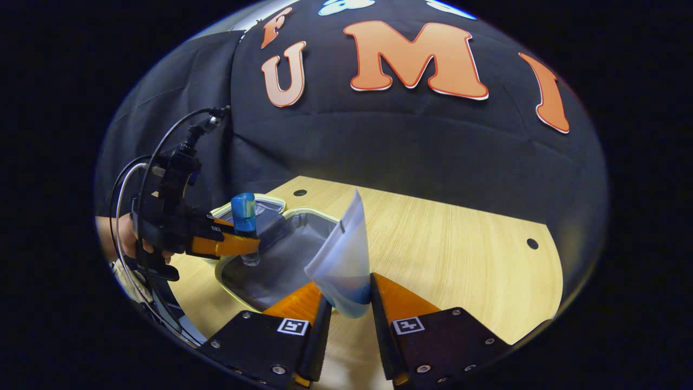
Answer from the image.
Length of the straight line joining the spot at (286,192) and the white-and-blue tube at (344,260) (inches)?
25.8 inches
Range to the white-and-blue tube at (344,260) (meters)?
0.089 meters
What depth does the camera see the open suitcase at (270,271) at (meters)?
0.332 meters
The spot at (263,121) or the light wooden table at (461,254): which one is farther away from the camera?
the spot at (263,121)
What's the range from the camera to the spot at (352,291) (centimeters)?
9.9 centimeters
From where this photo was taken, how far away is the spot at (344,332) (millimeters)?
216 millimeters
